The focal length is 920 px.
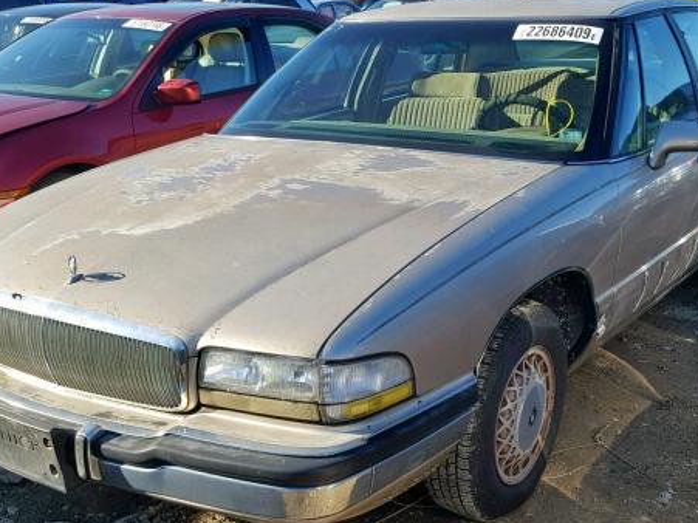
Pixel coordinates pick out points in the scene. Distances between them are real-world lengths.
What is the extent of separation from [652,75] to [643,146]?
0.41 m

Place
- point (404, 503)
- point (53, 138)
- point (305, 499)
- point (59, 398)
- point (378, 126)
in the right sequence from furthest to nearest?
point (53, 138)
point (378, 126)
point (404, 503)
point (59, 398)
point (305, 499)

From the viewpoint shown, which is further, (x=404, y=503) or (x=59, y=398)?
(x=404, y=503)

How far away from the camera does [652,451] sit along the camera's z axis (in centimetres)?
358

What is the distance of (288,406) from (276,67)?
4.64 metres

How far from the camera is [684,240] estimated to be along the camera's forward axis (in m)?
4.13

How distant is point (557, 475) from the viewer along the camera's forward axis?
3.38 m

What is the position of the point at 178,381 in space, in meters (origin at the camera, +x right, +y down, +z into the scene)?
(-0.45, 0.32, 2.44)

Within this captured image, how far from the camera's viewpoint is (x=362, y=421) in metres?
2.35

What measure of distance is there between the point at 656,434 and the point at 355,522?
1386 millimetres

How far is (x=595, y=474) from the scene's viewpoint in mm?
3400

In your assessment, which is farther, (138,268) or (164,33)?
(164,33)

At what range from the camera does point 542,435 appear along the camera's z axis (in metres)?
3.20

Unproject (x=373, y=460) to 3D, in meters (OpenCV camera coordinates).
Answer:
(0.06, 0.50, 2.32)

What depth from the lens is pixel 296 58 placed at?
4.38 meters

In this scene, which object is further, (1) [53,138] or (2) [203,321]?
(1) [53,138]

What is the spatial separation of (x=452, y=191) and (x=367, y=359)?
37.9 inches

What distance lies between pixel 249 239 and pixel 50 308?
620 millimetres

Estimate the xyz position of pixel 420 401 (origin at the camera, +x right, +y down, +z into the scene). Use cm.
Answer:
(19, 38, 246)

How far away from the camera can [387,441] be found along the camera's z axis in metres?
2.35

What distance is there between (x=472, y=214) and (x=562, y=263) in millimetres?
401

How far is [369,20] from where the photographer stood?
4.34 meters

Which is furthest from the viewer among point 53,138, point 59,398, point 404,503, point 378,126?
point 53,138
